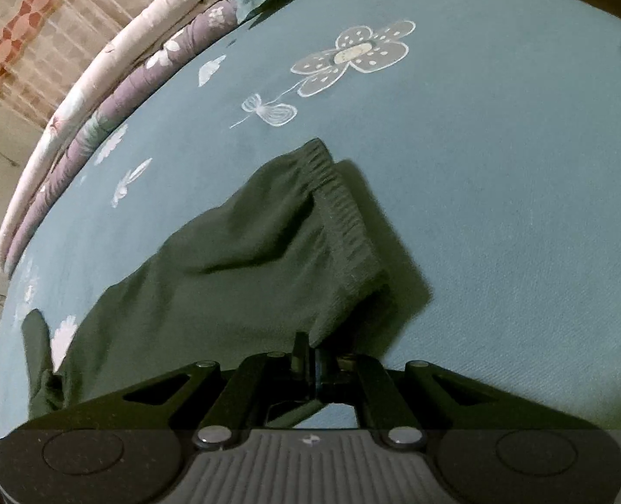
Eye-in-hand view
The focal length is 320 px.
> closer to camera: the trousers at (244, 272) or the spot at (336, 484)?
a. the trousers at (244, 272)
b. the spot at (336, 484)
b.
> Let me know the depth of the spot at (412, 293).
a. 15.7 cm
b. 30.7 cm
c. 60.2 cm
a.
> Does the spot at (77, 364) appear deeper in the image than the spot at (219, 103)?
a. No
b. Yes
a.
